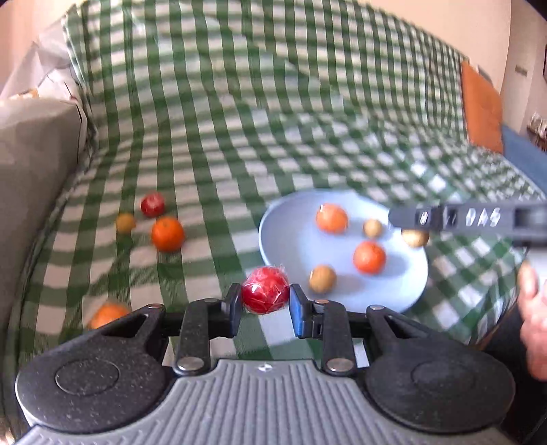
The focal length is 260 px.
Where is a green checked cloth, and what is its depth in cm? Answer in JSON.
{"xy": [228, 107], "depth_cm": 52.6}
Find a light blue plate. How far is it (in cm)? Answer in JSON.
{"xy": [291, 241], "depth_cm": 29.8}
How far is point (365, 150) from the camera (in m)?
0.539
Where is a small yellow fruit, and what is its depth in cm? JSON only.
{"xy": [323, 275], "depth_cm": 23.4}
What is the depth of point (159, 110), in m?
0.496
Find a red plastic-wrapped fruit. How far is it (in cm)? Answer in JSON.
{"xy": [265, 292], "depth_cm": 13.8}
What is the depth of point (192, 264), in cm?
26.2
